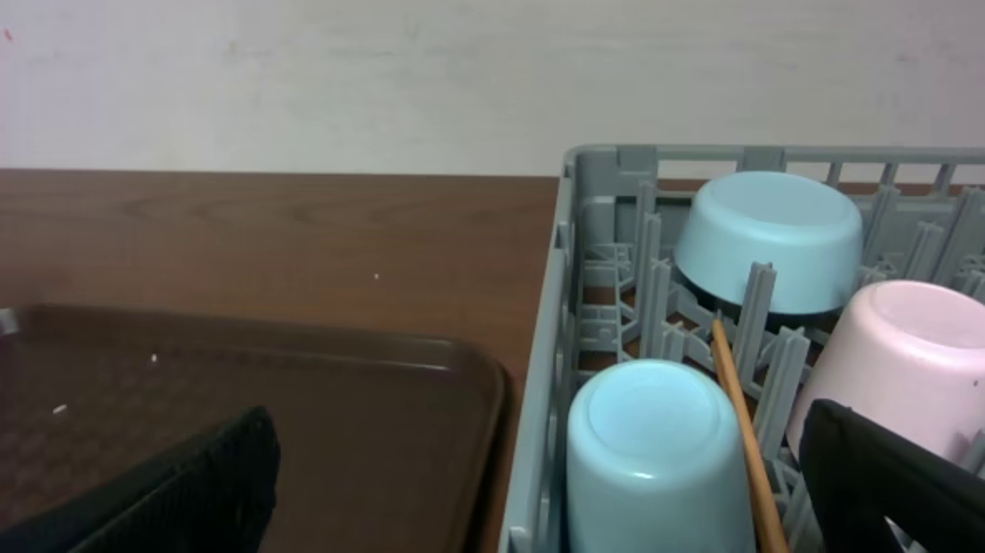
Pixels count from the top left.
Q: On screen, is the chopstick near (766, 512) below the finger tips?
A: yes
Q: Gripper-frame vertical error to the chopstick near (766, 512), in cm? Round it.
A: down by 13 centimeters
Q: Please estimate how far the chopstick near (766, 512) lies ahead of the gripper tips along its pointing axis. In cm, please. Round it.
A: 9 centimeters
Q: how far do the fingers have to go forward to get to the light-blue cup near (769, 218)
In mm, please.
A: 221 millimeters
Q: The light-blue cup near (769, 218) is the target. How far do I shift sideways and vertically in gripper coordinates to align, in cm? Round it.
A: right by 14 centimeters and down by 4 centimeters
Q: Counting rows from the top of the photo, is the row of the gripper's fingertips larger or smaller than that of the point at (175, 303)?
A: larger
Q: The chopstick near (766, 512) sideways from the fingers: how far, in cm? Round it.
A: right by 10 centimeters
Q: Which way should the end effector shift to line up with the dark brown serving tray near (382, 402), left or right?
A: left
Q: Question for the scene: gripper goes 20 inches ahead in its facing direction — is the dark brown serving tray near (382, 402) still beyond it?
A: no
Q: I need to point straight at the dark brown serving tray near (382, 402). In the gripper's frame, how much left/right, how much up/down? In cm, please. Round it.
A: left by 9 centimeters and down by 15 centimeters
